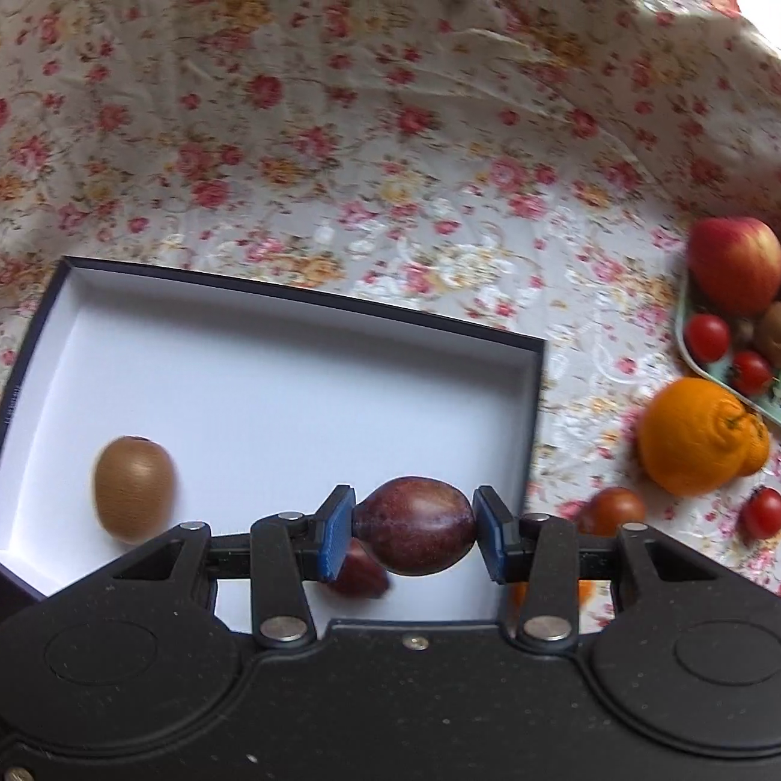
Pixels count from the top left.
Prompt: Estimate how far the bumpy orange seen at (695, 429) lies from the brown kiwi seen at (134, 478) in the physical scene. (in inches) Round it.
Response: 11

